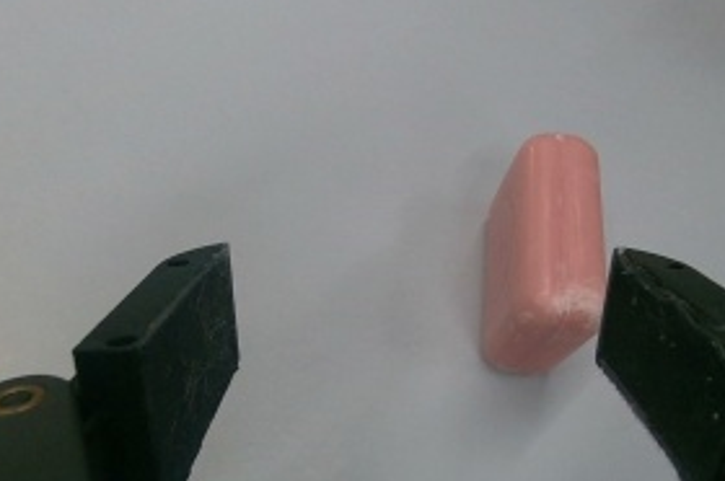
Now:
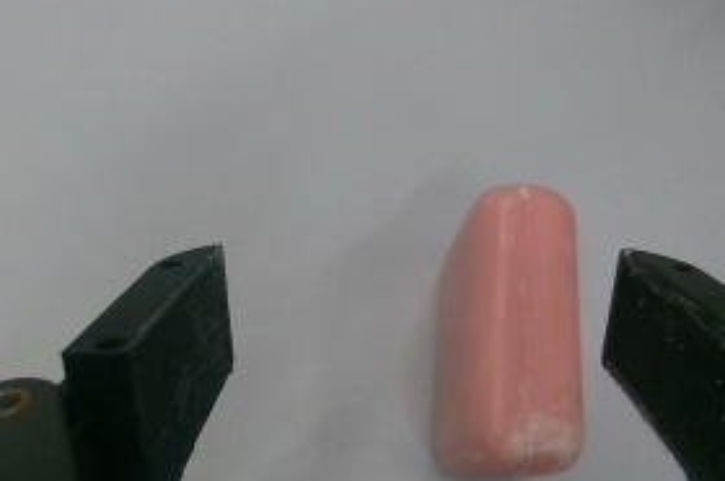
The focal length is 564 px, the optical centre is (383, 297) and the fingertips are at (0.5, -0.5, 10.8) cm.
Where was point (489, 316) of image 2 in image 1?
[534, 220]
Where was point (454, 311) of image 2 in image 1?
[502, 234]
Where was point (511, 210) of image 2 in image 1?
[549, 151]
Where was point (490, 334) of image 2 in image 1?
[535, 232]
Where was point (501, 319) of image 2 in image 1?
[543, 221]
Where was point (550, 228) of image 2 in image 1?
[579, 164]
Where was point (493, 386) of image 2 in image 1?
[539, 264]
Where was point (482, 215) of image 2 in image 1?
[526, 157]
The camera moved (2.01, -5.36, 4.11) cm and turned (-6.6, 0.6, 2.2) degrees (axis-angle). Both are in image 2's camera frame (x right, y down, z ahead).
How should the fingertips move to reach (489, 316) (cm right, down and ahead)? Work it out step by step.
Match in image 1: (534, 220)
Lens distortion: small
Without the rotation = (534, 220) rotated by (6.6, -0.6, -2.2) degrees = (527, 147)
Shift in y = 147 − 316 = -169 px
Pixels from centre = 147 − 297 = -150 px
Depth = (focal length × move down − pixels from centre × move ahead) ÷ shift = (564 × (-5.36) − (-150) × 4.11) ÷ (-169) = (-3023.04 − (-616.5)) ÷ (-169) = -2406.54 ÷ (-169) = 14.2 cm
Right of the camera = (x − centre x) × depth ÷ focal length = (489 − 383) × 14.2 ÷ 564 = 2.7 cm
Down from the camera = (y − centre y) × depth ÷ focal length = (316 − 297) × 14.2 ÷ 564 = 0.5 cm
Offset = (right, down, depth) − fingertips = (2.7, 0.5, 14.2) − (0.5, -0.5, 10.8) = (2.2, 1.0, 3.4) cm
Between the fingers? no
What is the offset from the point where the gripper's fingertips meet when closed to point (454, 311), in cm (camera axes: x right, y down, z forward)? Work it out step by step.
Match in image 1: (502, 234)
Lens distortion: small
Without the rotation = (502, 234) rotated by (6.6, -0.6, -2.2) degrees = (494, 163)
Shift in y = 163 − 311 = -148 px
Pixels from centre = 163 − 297 = -134 px
Depth = (focal length × move down − pixels from centre × move ahead) ÷ shift = (564 × (-5.36) − (-134) × 4.11) ÷ (-148) = (-3023.04 − (-550.74)) ÷ (-148) = -2472.3 ÷ (-148) = 16.7 cm
Right of the camera = (x − centre x) × depth ÷ focal length = (454 − 383) × 16.7 ÷ 564 = 2.1 cm
Down from the camera = (y − centre y) × depth ÷ focal length = (311 − 297) × 16.7 ÷ 564 = 0.4 cm
Offset = (right, down, depth) − fingertips = (2.1, 0.4, 16.7) − (0.5, -0.5, 10.8) = (1.6, 0.9, 5.9) cm
Between the fingers? no
